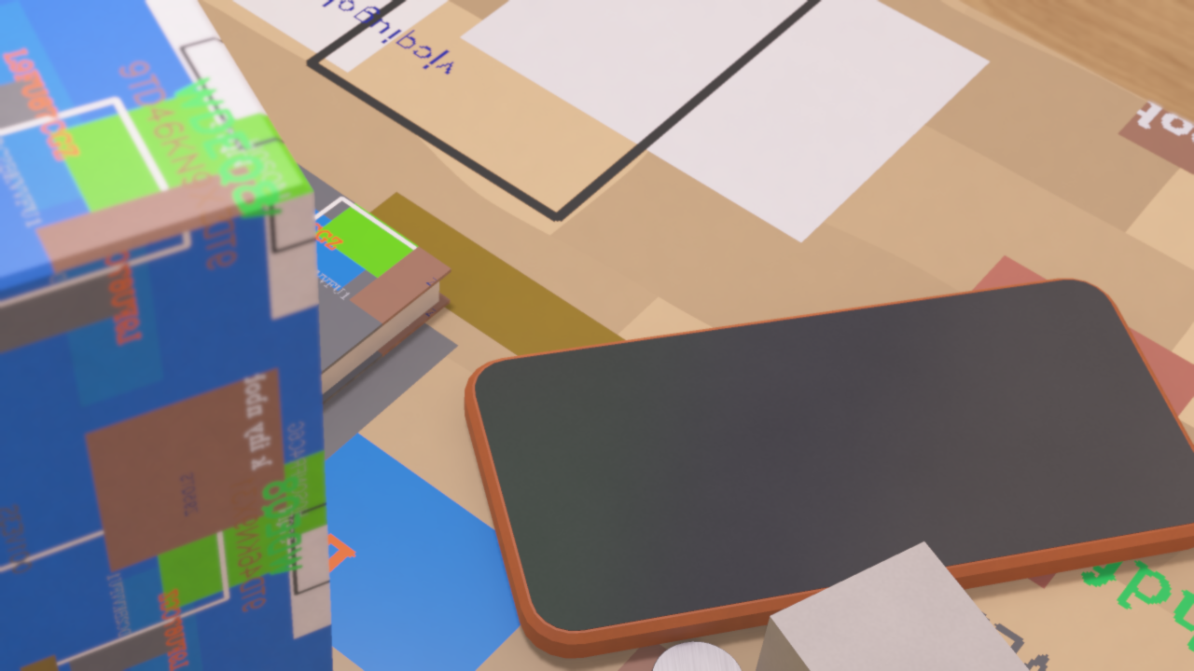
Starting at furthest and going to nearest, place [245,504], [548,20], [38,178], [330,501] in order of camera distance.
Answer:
[548,20] > [330,501] > [245,504] > [38,178]

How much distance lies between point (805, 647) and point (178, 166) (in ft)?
0.60

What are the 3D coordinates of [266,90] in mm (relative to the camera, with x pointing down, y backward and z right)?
(-58, -473, -79)

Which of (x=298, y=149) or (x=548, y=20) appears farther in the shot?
(x=548, y=20)

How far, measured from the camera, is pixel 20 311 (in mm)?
185

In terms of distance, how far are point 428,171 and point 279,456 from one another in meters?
0.24

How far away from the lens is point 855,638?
1.134ft

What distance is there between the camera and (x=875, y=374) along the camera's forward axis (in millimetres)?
420

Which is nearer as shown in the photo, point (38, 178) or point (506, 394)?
point (38, 178)

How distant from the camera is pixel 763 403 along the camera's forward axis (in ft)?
1.35

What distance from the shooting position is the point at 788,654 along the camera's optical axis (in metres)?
0.35

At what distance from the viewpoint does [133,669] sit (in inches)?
9.34

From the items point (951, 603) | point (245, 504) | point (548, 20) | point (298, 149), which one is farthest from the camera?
point (548, 20)

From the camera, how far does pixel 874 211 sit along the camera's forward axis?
463mm

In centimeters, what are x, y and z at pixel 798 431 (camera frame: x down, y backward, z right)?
(2.0, -40.8, 4.1)

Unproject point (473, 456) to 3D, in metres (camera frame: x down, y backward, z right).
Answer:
(0.025, -0.407, -0.025)

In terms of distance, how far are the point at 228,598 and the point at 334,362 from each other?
0.17 metres

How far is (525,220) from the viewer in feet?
1.48

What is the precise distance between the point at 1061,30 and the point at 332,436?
117.2 centimetres

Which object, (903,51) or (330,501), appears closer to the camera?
(330,501)

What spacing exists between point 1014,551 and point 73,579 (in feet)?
0.73

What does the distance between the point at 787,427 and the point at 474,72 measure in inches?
5.17

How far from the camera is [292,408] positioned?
216mm
